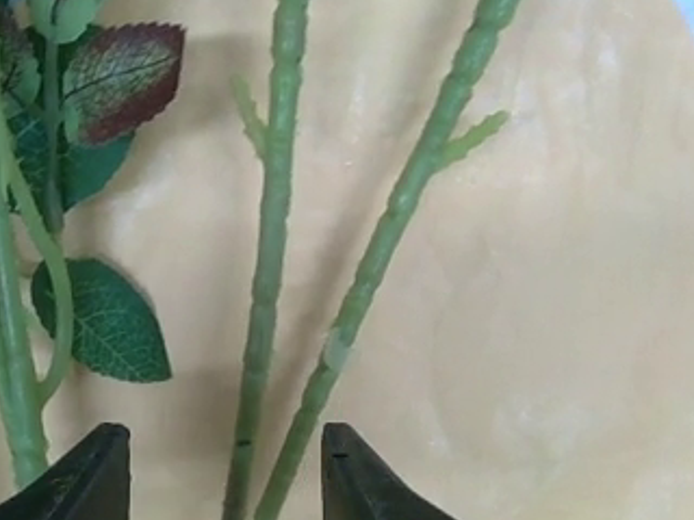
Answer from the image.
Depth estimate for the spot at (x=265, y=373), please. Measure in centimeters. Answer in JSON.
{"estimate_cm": 16.9}

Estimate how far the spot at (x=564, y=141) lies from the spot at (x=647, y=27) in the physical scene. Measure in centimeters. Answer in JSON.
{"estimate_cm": 2.5}

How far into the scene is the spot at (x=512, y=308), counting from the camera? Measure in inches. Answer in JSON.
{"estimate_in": 6.8}

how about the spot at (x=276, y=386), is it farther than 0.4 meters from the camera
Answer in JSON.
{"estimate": false}

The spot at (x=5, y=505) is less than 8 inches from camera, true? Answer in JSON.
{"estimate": true}

